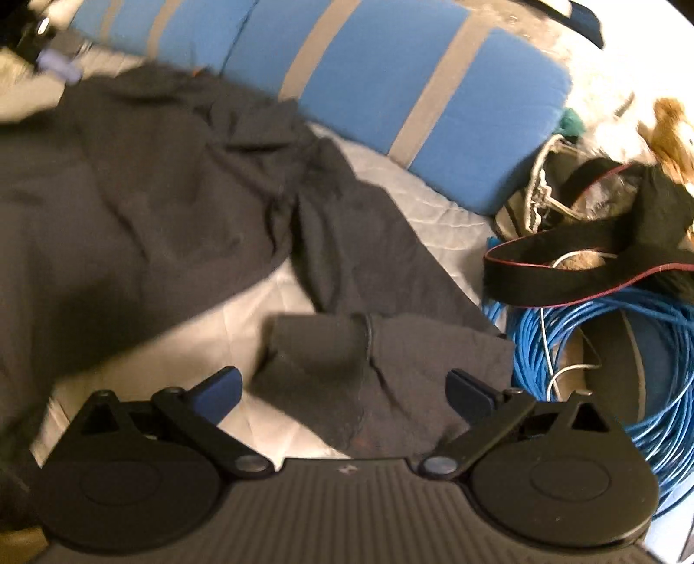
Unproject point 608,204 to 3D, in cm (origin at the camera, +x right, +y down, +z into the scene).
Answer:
(39.3, -13.1, 34.8)

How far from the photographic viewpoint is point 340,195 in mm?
338

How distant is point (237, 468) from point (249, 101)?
46.7 cm

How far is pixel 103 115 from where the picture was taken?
28.6 centimetres

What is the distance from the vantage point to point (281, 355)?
190 mm

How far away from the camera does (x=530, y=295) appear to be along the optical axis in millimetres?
311

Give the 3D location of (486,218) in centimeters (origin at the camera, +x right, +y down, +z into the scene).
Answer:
(23.7, -12.4, 49.1)

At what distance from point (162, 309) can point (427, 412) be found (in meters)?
0.20

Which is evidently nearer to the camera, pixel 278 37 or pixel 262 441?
pixel 262 441

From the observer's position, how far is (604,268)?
30.1 cm

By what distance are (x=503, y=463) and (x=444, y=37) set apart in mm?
563

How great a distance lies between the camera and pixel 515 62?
0.37 meters

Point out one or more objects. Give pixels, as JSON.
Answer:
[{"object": "blue cable coil", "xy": [607, 347]}]

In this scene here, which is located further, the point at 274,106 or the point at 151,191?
the point at 274,106

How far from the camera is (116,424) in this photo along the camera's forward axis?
0.06 meters

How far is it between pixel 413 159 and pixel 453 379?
450 millimetres

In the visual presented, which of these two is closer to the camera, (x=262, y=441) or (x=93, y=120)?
(x=262, y=441)

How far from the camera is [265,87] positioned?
0.49 metres
